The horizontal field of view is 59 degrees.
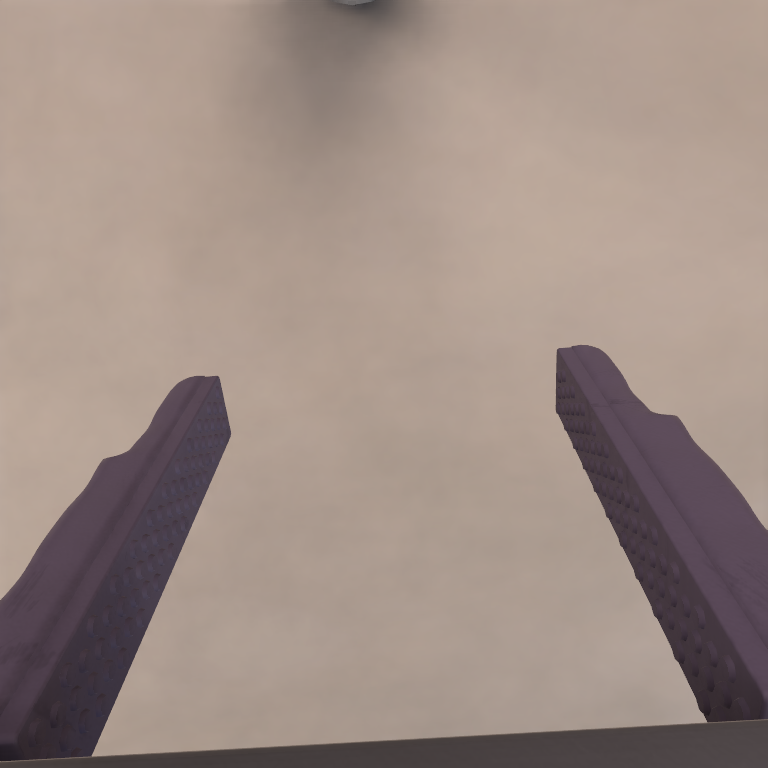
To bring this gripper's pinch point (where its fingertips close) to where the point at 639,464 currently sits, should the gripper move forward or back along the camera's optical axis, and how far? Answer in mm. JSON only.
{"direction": "back", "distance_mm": 54}

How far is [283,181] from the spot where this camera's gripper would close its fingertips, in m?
0.266

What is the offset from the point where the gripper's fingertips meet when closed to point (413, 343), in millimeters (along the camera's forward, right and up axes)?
(272, 18, 28)

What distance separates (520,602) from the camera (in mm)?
530

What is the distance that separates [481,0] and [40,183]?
0.883ft

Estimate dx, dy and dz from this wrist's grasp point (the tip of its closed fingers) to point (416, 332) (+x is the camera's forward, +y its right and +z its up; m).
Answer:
(0.269, 0.020, 0.035)

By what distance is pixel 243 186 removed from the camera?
40.0cm

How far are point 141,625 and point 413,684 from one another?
1.669ft

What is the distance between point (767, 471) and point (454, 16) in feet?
1.192

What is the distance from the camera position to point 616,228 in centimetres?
40.8

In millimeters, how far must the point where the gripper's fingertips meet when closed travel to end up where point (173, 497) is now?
60

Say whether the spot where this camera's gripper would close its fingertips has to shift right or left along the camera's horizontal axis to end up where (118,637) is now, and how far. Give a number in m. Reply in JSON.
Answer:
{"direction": "left", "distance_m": 0.040}

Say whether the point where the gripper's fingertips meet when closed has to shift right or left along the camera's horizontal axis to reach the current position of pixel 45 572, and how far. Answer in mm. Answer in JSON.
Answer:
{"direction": "left", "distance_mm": 51}

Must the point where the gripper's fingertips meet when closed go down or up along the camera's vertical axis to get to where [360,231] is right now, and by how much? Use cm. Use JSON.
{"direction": "up", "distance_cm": 9.4}

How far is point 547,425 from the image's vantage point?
46.4 centimetres

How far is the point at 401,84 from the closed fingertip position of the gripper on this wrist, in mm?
266

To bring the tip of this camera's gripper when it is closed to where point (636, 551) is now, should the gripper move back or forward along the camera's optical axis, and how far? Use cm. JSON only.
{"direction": "back", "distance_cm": 5.8}

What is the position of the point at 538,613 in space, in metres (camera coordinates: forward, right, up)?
(0.534, 0.121, -0.179)

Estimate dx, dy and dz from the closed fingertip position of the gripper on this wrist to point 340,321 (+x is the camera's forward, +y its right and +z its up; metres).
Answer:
(0.266, -0.029, 0.042)

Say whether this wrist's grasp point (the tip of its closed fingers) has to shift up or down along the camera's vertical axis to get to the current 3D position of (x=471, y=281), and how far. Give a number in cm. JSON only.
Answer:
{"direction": "up", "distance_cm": 6.5}
